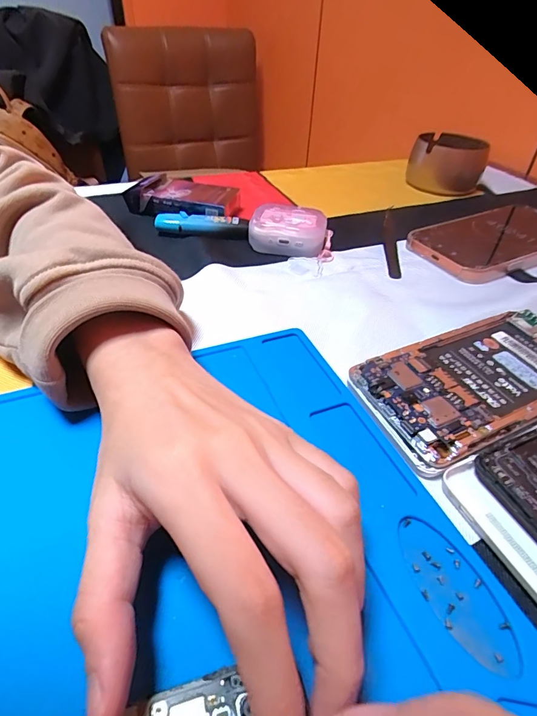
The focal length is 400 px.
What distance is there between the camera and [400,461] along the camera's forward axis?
0.189 meters

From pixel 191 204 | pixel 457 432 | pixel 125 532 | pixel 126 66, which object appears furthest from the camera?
pixel 126 66

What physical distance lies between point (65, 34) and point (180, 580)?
55.63 inches

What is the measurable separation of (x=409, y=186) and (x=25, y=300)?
1.547 feet

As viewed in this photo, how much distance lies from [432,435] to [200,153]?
122.9 centimetres

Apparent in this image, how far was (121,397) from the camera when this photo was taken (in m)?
0.166

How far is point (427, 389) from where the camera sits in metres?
0.209

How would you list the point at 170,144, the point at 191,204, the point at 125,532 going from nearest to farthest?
the point at 125,532 → the point at 191,204 → the point at 170,144

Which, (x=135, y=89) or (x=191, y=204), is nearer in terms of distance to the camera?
(x=191, y=204)

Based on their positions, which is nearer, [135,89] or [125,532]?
[125,532]

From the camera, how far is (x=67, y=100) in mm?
1155

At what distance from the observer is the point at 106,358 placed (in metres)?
0.181

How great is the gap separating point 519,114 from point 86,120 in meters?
1.180

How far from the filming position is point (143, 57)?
1049 millimetres

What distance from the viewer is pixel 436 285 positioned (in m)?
0.318

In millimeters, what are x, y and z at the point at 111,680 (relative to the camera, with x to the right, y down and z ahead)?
(-40, 83, 103)

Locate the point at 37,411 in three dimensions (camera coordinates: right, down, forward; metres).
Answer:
(-0.118, 0.027, 0.205)

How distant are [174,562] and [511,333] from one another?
0.234 metres

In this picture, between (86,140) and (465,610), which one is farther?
(86,140)

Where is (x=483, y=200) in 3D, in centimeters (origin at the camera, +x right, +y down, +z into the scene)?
(26.2, -19.1, 48.9)

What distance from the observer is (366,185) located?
1.851 ft

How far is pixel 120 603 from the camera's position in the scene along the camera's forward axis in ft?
0.383

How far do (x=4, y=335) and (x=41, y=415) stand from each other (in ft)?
0.160
